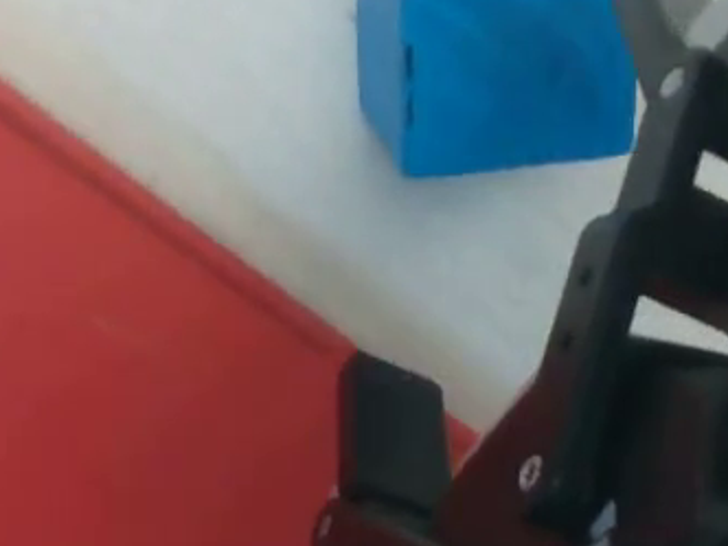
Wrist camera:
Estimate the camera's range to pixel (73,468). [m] approximately 0.339 m
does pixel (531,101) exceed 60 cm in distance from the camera nope
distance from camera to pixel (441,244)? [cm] approximately 33.2 cm
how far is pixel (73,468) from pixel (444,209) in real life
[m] approximately 0.115 m
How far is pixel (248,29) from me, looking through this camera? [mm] approximately 301 mm
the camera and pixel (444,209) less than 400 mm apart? yep
